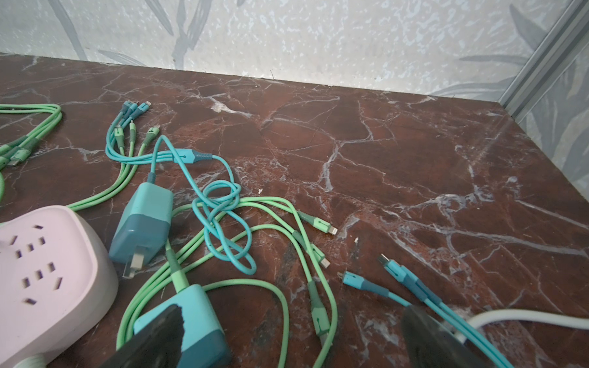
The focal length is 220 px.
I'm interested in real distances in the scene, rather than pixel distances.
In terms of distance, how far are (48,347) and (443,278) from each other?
265mm

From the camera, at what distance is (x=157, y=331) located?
7.5 cm

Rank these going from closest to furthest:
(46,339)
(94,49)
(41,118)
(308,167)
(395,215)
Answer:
(46,339) < (395,215) < (308,167) < (41,118) < (94,49)

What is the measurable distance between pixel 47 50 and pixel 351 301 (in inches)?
27.41

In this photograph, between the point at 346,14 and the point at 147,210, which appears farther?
the point at 346,14

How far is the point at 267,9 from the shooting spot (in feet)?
1.183

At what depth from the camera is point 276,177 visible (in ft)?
0.783

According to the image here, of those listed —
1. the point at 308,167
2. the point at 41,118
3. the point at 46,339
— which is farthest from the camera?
the point at 41,118

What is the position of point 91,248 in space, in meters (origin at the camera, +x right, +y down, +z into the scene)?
(-0.139, 0.041, 0.146)

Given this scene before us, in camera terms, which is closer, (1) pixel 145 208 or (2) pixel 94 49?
(1) pixel 145 208

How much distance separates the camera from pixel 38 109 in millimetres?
297

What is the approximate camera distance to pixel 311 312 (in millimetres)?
155

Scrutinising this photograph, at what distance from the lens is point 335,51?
15.28 inches

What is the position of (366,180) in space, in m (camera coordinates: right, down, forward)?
(0.078, -0.003, 0.242)

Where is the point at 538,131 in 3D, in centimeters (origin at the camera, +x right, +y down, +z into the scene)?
(39.1, -7.8, 36.5)

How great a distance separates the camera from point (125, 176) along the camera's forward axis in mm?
226

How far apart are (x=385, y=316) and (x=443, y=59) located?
40.3 centimetres

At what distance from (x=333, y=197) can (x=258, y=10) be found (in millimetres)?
324

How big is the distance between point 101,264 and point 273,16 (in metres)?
0.390

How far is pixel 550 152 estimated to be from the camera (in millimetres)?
346

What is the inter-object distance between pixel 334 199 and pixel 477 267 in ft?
0.422

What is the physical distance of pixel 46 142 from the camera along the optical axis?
0.842 feet
